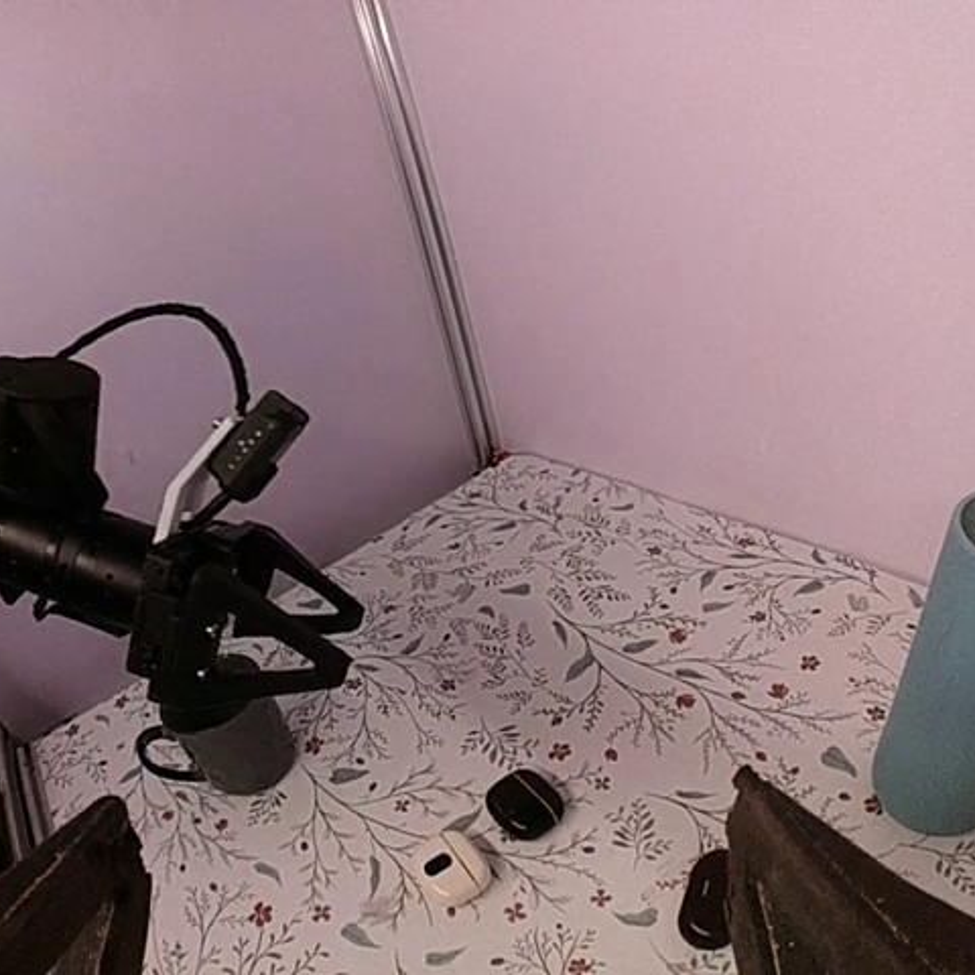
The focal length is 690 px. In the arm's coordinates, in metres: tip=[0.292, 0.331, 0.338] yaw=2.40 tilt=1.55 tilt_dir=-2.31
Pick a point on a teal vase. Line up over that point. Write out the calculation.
Teal vase: pixel (971, 689)
Where the gripper would land: below the picture
Error right in the picture ~ 0.234 m
Error up in the picture ~ 0.126 m
Picture right, in the arm's axes = (cos(yaw), sin(yaw)) = (cos(2.40), sin(2.40)) = (-0.737, 0.675)
Picture up, in the arm's axes = (-sin(yaw), cos(yaw)) = (-0.675, -0.737)
Move = error right * picture right + error up * picture up = 0.234 * (-0.737, 0.675) + 0.126 * (-0.675, -0.737) = (-0.258, 0.065) m
Goal = tip + move = (0.292, 0.331) + (-0.258, 0.065) = (0.034, 0.396) m
Length of the move = sqrt((-0.258)**2 + 0.065**2) = 0.266 m
Already lined up (within 0.02 m)? 0.266 >= 0.02, so no
